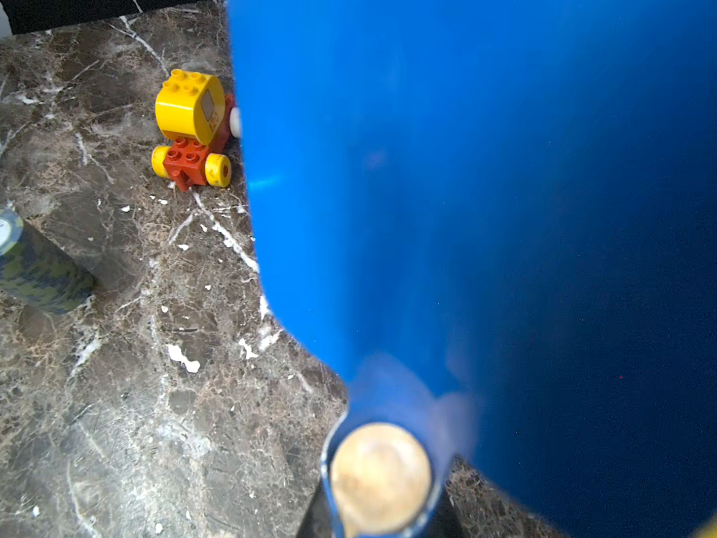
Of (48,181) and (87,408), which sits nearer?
(87,408)

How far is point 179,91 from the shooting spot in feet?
0.974

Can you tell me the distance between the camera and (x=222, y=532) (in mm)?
202

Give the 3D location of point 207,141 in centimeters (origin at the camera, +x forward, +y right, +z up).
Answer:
(32.0, -13.5, 10.7)

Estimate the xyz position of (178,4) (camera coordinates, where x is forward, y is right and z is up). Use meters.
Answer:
(0.533, -0.266, 0.365)

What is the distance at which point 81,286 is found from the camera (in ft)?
0.880

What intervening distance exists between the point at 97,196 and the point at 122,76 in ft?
0.572

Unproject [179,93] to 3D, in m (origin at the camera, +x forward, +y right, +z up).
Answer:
(0.295, -0.147, 0.135)

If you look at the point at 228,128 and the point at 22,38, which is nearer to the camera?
the point at 228,128

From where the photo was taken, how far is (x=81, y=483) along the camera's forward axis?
0.213 metres

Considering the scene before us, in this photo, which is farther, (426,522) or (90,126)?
(90,126)

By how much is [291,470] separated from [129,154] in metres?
0.321

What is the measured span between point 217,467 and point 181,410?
0.146 feet

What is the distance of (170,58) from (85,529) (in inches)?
17.84

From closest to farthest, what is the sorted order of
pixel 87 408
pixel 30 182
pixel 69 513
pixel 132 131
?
pixel 69 513 < pixel 87 408 < pixel 30 182 < pixel 132 131

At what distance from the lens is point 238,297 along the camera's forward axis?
0.915 feet

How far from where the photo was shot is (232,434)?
0.750 ft

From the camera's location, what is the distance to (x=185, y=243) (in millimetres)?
302

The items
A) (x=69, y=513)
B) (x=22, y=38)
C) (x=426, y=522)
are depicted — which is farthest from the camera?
(x=22, y=38)

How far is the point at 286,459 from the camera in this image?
8.72 inches

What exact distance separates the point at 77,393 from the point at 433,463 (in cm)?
24.5

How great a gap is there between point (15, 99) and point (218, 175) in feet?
0.866

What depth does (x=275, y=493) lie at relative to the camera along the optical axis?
8.35 inches
